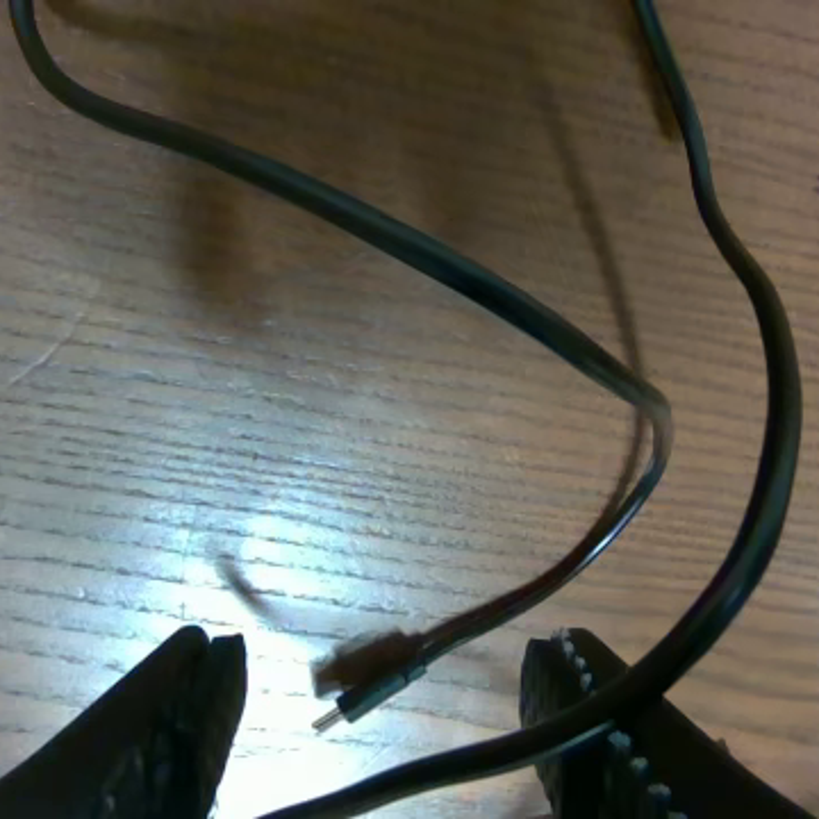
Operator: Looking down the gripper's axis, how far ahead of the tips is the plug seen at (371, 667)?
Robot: I'd say 0.056 m.
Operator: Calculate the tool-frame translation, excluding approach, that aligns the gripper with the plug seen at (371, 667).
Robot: Go 0.002 m left and 0.055 m down.
